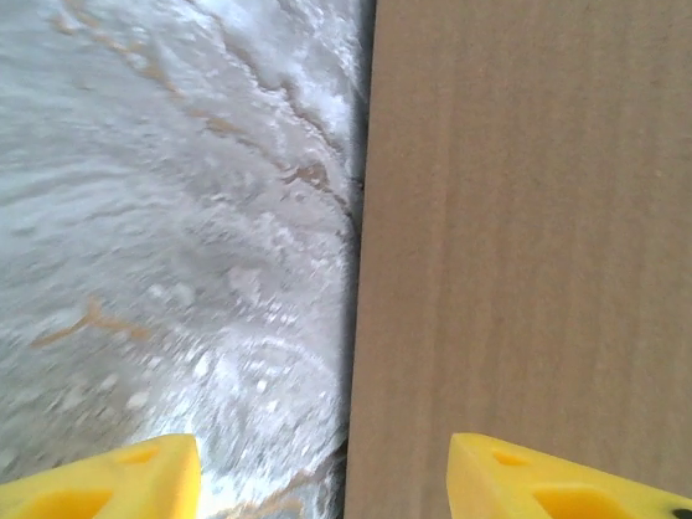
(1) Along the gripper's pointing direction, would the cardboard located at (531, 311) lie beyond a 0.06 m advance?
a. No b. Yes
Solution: a
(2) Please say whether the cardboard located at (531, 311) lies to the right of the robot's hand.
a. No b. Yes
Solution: b
